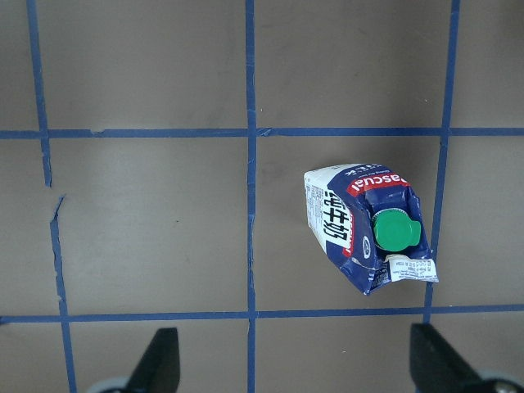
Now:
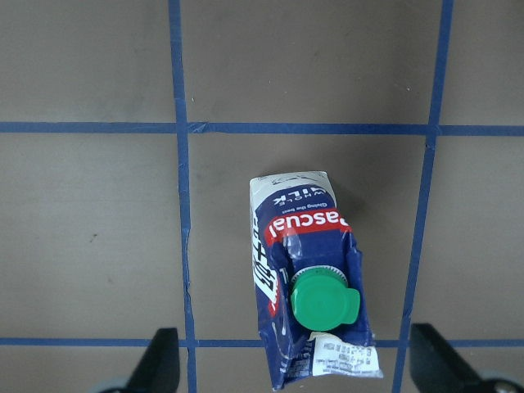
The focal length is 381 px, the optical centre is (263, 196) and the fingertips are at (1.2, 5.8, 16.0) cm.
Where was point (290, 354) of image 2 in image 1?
[376, 266]
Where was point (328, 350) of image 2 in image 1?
[400, 265]
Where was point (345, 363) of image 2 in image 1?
[413, 272]
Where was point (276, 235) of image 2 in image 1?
[359, 189]
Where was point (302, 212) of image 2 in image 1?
[373, 175]
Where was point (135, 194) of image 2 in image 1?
[212, 186]
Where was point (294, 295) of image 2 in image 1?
[376, 227]
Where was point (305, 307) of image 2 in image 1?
[384, 234]
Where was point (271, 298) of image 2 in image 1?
[345, 245]
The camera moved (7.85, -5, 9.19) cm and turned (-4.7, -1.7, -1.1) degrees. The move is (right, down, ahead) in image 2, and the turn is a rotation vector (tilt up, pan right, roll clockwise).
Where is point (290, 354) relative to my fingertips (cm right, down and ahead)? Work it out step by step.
Match in image 1: (376, 266)
Lens distortion: small
With the camera's turn undone = (376, 266) rotated by (4.7, 1.7, 1.1) degrees = (386, 237)
Shift in y = 237 - 354 = -117 px
Pixels from centre = 237 - 196 = 41 px
Depth = (focal length * move down - pixels from centre * move ahead) / shift = (381 * (-5) - 41 * 9.19) / (-117) = (-1905 - 376.79) / (-117) = -2281.79 / (-117) = 19.5 cm
Right of the camera = (x - centre x) * depth / focal length = (290 - 263) * 19.5 / 381 = 1.4 cm
Down from the camera = (y - centre y) * depth / focal length = (354 - 196) * 19.5 / 381 = 8.1 cm
Offset = (right, down, depth) - fingertips = (1.4, 8.1, 19.5) - (1.2, 5.8, 16.0) = (0.2, 2.3, 3.5) cm
Between the fingers? no
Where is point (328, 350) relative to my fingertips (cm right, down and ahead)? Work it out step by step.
Match in image 1: (400, 265)
Lens distortion: small
With the camera's turn undone = (400, 265) rotated by (4.7, 1.7, 1.1) degrees = (410, 236)
Shift in y = 236 - 350 = -114 px
Pixels from centre = 236 - 196 = 40 px
Depth = (focal length * move down - pixels from centre * move ahead) / shift = (381 * (-5) - 40 * 9.19) / (-114) = (-1905 - 367.6) / (-114) = -2272.6 / (-114) = 19.9 cm
Right of the camera = (x - centre x) * depth / focal length = (328 - 263) * 19.9 / 381 = 3.4 cm
Down from the camera = (y - centre y) * depth / focal length = (350 - 196) * 19.9 / 381 = 8.0 cm
Offset = (right, down, depth) - fingertips = (3.4, 8.0, 19.9) - (1.2, 5.8, 16.0) = (2.2, 2.2, 3.9) cm
Between the fingers? no
